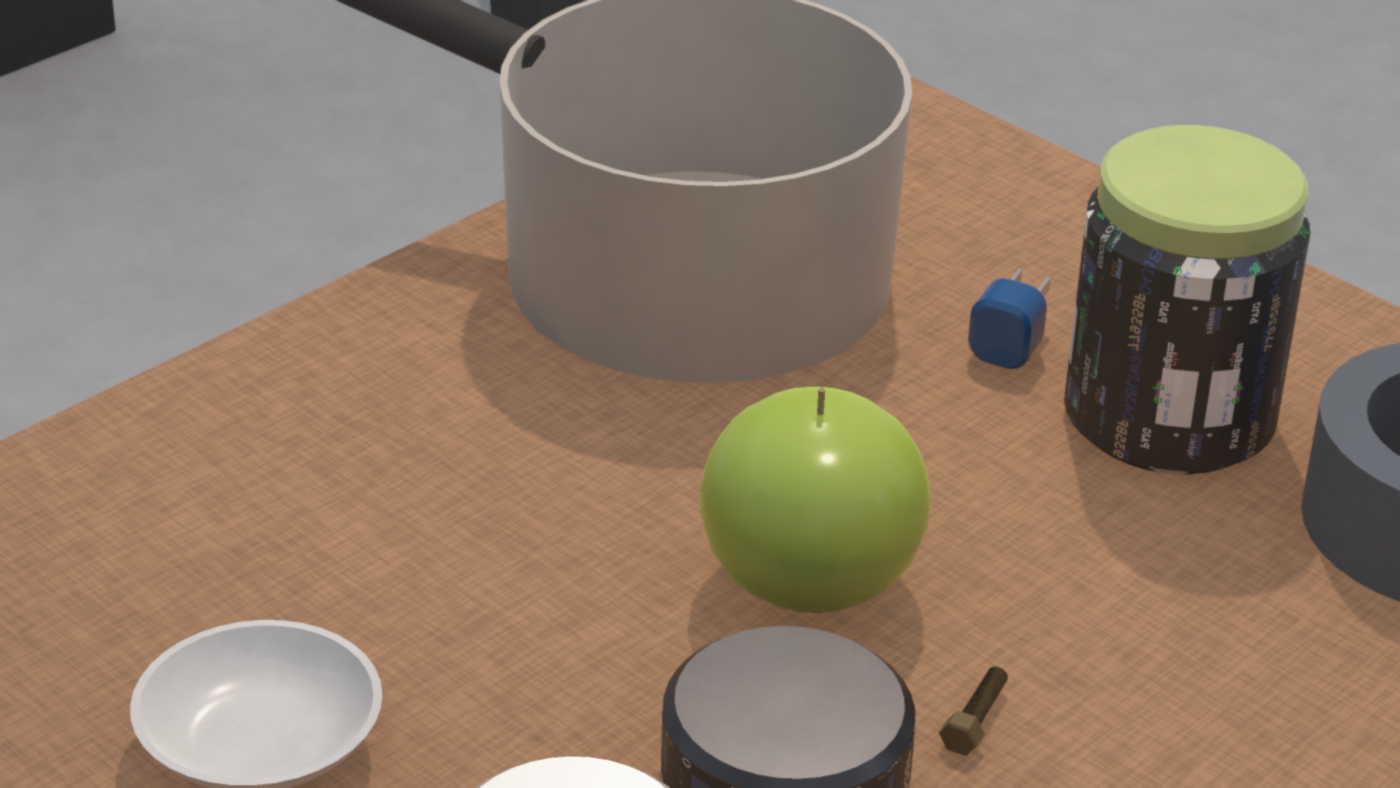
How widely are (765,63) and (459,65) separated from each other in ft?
6.769

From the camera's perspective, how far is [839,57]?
1.246m

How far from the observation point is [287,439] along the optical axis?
44.71 inches

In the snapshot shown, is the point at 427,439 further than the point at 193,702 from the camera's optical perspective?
Yes

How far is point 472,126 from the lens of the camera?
125.34 inches

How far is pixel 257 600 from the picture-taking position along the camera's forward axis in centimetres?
105.4

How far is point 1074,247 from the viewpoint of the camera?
1268 mm

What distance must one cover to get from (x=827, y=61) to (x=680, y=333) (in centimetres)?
16.3

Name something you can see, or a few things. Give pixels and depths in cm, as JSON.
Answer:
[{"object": "can", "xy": [786, 715], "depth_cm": 95.7}, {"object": "charger", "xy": [1008, 321], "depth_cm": 117.4}]

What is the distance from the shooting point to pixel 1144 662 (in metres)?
1.038

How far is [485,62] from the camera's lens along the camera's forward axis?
122.1 centimetres

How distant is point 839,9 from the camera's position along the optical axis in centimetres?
343.4

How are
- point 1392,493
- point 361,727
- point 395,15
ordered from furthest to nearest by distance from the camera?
1. point 395,15
2. point 1392,493
3. point 361,727

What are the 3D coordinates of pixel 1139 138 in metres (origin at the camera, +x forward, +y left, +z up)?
(1.116, -0.170, 0.099)

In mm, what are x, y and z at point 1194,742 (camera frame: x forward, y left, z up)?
(1003, -172, -121)

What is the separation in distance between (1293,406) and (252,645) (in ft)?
1.437

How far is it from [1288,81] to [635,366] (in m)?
2.281

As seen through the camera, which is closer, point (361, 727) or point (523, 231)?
point (361, 727)
